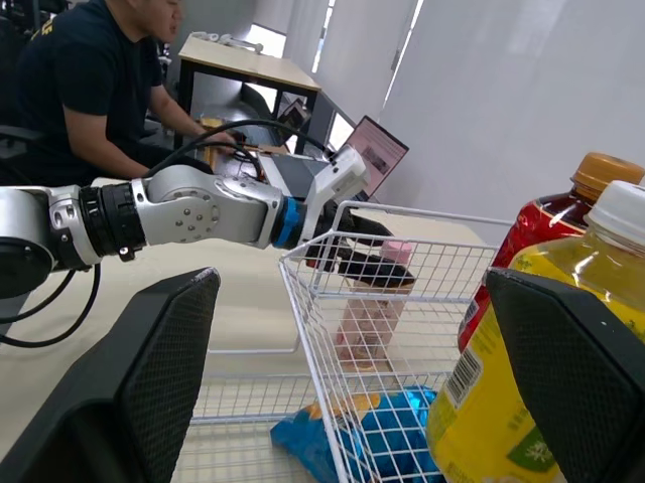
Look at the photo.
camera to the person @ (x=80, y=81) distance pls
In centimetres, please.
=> 89.5
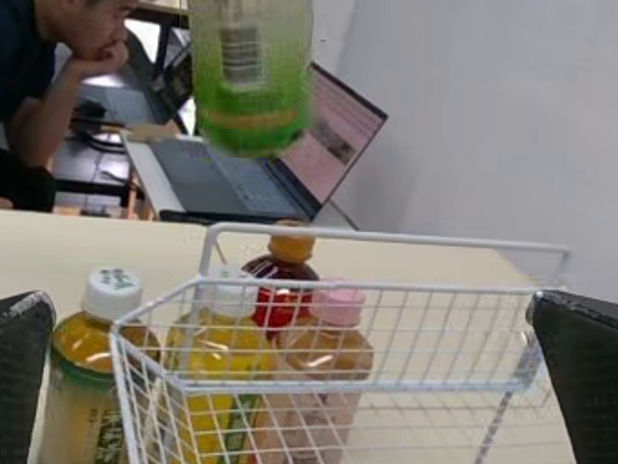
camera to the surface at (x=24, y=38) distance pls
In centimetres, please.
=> 100.8
